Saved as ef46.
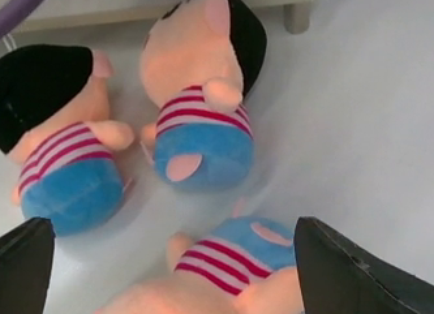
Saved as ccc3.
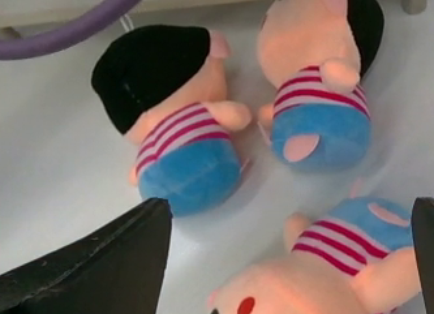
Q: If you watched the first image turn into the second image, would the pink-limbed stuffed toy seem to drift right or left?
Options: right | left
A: right
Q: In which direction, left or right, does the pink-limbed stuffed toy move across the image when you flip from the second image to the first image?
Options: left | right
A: left
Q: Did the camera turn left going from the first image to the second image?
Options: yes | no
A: yes
